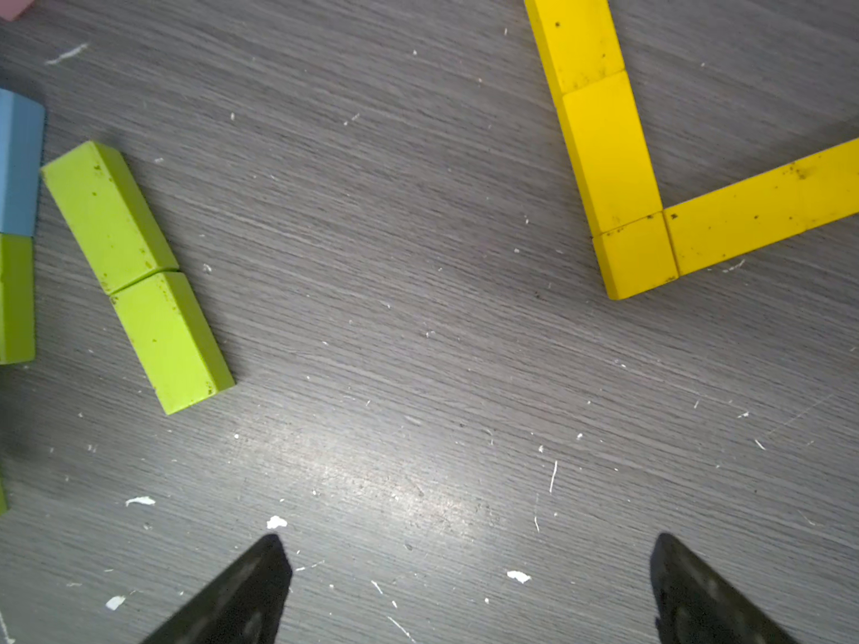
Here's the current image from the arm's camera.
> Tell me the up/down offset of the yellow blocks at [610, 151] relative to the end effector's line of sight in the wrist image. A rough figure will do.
Up: 8cm.
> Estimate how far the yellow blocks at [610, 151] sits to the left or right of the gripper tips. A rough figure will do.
Right: 6cm.
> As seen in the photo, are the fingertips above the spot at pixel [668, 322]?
No.
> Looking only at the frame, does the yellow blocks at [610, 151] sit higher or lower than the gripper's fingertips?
Higher.
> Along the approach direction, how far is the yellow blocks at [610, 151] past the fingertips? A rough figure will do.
12cm.
